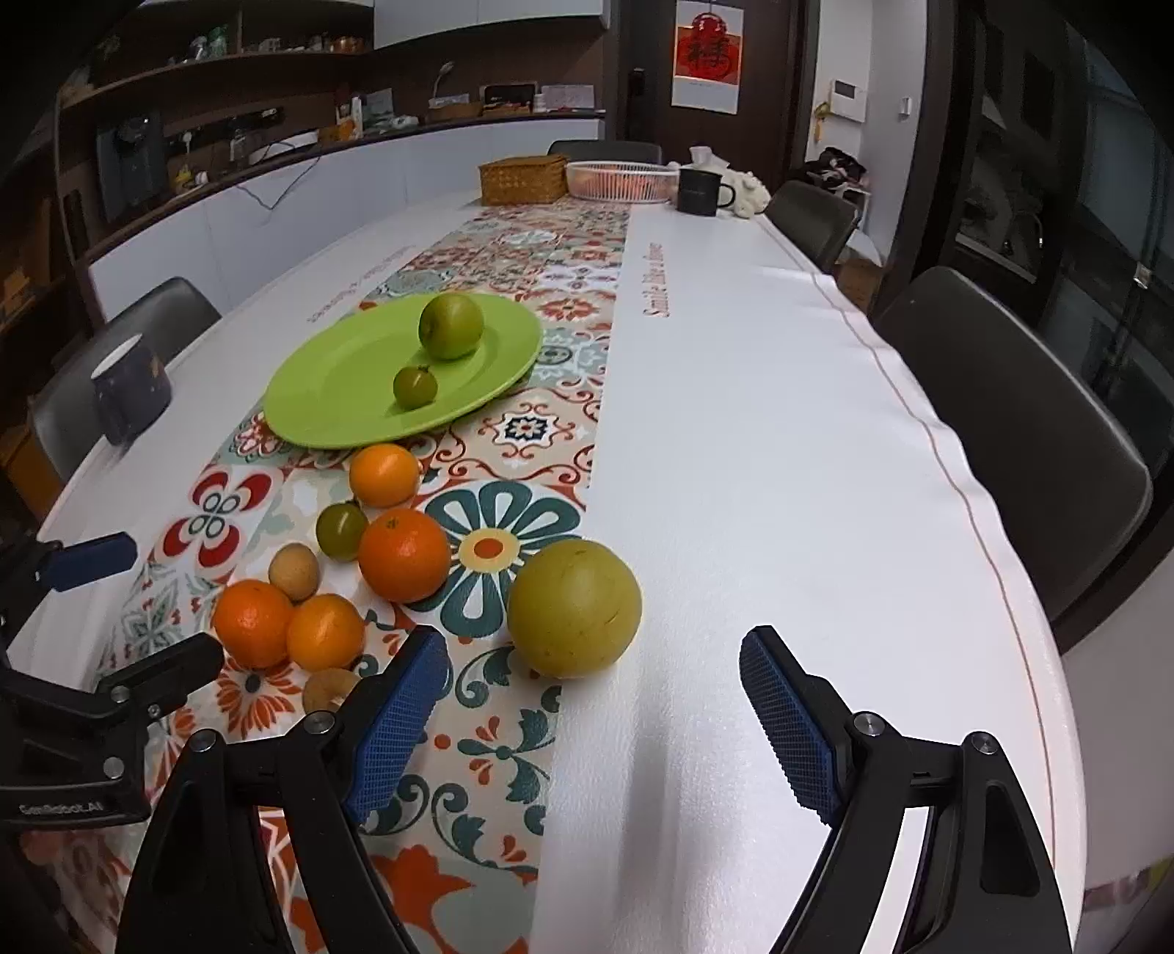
[request] Judging by the image, which way, down or up, should the green apple at (x=450, y=319) go to reach the yellow-green fruit at (x=572, y=614)?
a. down b. up
[reply] a
[request] In terms of width, is the yellow-green fruit at (x=572, y=614) larger than 8 centimetres?
a. Yes b. No
[reply] b
[request] Toward which side of the frame must the yellow-green fruit at (x=572, y=614) be moved to get to the green plate at (x=332, y=395)? Select left or right.
a. left b. right
[reply] a
